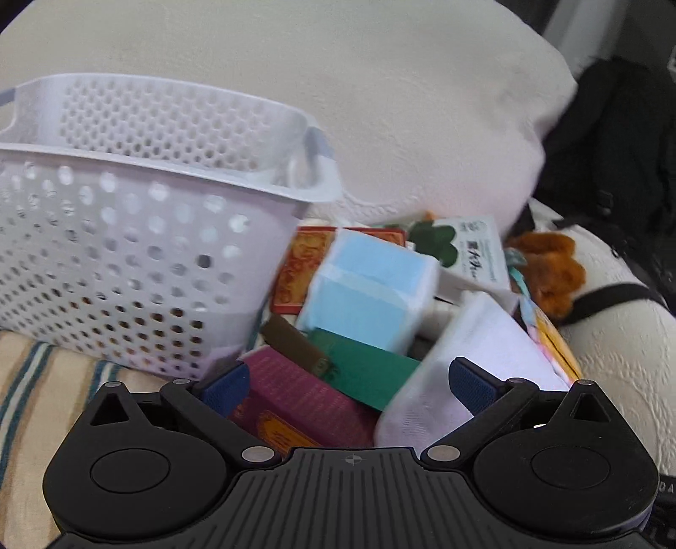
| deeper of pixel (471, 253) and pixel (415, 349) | Pixel (471, 253). |
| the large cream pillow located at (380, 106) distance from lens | 34.0 cm. |
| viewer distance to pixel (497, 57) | 33.6 cm. |
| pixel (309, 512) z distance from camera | 4.5 cm. |
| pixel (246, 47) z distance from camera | 27.1 cm. |
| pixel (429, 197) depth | 40.3 cm. |
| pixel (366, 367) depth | 20.0 cm. |
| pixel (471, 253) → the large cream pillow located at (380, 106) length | 20.8 cm. |
